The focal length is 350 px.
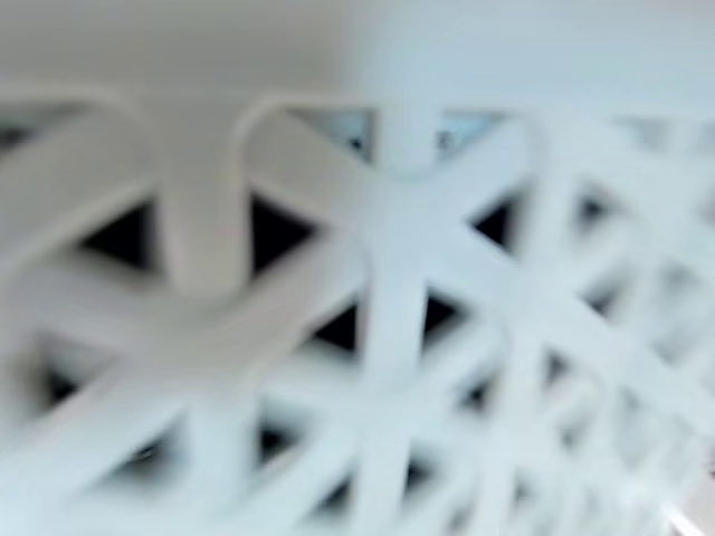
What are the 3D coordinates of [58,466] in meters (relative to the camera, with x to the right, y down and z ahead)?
(-0.039, 0.025, 0.049)

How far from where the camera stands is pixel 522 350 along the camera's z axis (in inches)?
2.85

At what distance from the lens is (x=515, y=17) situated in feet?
0.160

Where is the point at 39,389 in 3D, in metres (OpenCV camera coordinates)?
(-0.041, 0.014, 0.049)

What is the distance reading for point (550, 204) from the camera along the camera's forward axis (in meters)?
0.064

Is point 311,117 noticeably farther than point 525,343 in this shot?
No

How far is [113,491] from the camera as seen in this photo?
0.061 metres

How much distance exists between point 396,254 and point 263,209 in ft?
0.077

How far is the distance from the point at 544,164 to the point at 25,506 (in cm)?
11.3

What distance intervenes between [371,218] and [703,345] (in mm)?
99

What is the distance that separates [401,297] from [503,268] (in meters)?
0.025

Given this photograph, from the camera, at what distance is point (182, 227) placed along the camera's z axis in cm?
4.7

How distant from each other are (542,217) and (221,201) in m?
0.056

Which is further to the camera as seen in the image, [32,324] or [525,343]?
[525,343]

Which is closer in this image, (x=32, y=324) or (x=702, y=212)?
(x=32, y=324)

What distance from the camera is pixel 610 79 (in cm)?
5.4

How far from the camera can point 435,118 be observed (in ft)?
0.164

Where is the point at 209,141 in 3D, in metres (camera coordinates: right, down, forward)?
(-0.018, -0.020, 0.048)

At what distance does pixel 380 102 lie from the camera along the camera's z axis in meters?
0.047

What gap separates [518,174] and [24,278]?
0.241 ft

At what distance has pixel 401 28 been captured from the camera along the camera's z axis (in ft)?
0.152
